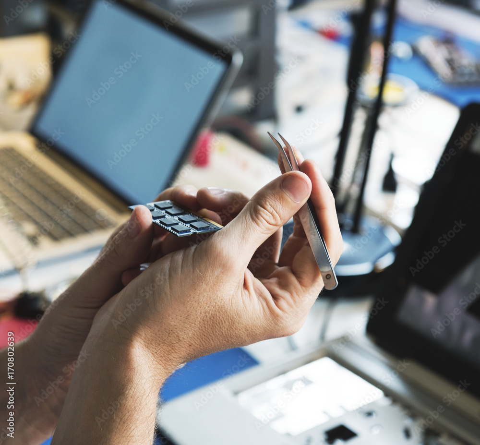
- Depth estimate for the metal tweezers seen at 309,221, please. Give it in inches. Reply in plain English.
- The range from the camera to the metal tweezers seen at 309,221 is 21.5 in.
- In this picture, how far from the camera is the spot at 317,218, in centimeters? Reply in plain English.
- In this image, the depth of the spot at 317,218 is roughly 54.5 cm.
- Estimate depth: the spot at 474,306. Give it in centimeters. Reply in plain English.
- From the viewpoint of this photo, the spot at 474,306 is 66.7 cm away.
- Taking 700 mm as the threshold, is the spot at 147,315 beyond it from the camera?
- no
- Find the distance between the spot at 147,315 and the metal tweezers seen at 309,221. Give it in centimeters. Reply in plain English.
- The vector from the spot at 147,315 to the metal tweezers seen at 309,221 has a length of 12.2 cm.
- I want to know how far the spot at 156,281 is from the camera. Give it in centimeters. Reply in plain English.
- From the viewpoint of this photo, the spot at 156,281 is 53.1 cm away.
